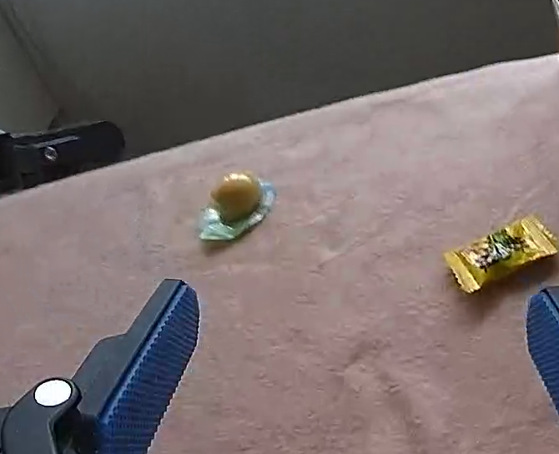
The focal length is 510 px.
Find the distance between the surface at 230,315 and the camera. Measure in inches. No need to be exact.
10 inches
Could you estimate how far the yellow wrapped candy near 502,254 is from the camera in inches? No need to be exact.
8 inches
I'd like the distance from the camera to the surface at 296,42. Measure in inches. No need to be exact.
29 inches
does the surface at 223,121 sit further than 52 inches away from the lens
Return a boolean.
false
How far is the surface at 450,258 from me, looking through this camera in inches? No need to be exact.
8 inches
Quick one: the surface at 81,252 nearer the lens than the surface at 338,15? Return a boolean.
true
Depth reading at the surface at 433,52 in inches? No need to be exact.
29 inches
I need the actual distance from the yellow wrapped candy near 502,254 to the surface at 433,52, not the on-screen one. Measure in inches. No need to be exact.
24 inches
